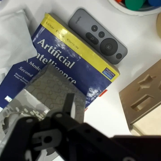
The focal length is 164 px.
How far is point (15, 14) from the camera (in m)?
0.322
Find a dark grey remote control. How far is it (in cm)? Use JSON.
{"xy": [82, 21], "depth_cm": 33.7}
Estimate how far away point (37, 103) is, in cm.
22.3
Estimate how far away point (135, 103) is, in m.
0.313
